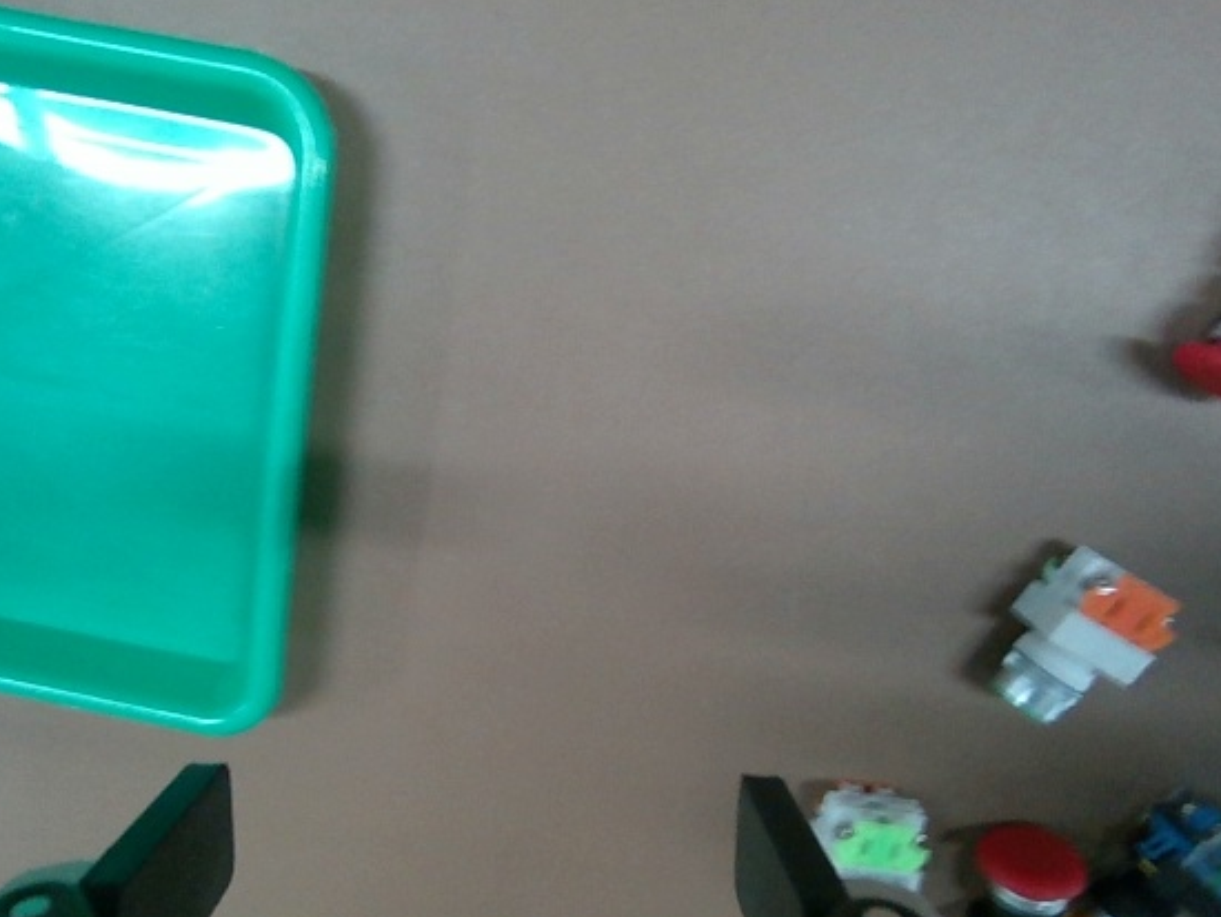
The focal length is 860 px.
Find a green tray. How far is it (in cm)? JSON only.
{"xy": [76, 212], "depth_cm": 31.2}
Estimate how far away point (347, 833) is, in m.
0.384
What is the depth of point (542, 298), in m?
0.309
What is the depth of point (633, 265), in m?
0.304
